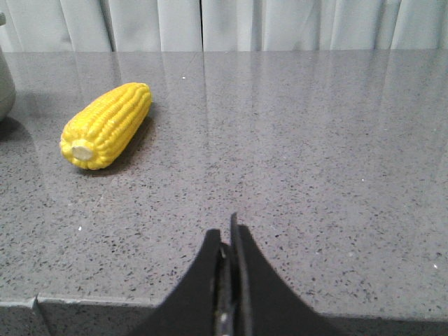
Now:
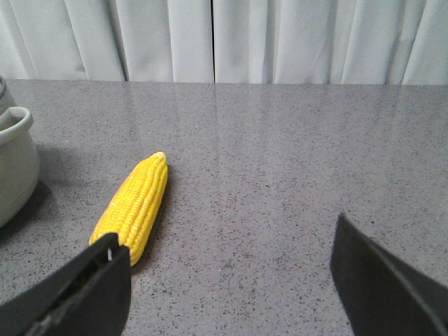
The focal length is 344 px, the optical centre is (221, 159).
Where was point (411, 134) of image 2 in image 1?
[403, 79]
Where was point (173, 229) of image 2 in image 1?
[156, 144]
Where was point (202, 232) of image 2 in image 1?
[187, 145]
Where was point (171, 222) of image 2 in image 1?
[153, 139]
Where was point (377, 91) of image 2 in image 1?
[366, 53]
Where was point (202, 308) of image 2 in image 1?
[185, 196]
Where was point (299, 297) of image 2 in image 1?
[291, 186]
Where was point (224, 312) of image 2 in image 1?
[208, 198]
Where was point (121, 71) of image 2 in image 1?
[108, 43]
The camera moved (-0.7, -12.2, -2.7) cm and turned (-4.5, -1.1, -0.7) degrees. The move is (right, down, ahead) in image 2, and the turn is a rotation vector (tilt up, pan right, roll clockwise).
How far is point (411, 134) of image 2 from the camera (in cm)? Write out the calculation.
In image 1: (403, 79)
Lens distortion: small
Without the rotation = (403, 79) rotated by (4.5, 1.1, 0.7) degrees = (417, 51)
Disparity in y = 51 − 134 = -83 px
Pixels from centre = 51 − 159 = -108 px
Depth = (focal length × move down − pixels from centre × move ahead) / disparity = (344 × (-12.2) − (-108) × (-2.7)) / (-83) = (-4196.8 − 291.6) / (-83) = -4488.4 / (-83) = 54.1 cm
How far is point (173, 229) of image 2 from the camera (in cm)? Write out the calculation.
In image 1: (156, 144)
Lens distortion: small
Without the rotation = (156, 144) rotated by (4.5, 1.1, 0.7) degrees = (163, 116)
Disparity in y = 116 − 229 = -113 px
Pixels from centre = 116 − 159 = -43 px
Depth = (focal length × move down − pixels from centre × move ahead) / disparity = (344 × (-12.2) − (-43) × (-2.7)) / (-113) = (-4196.8 − 116.1) / (-113) = -4312.9 / (-113) = 38.2 cm
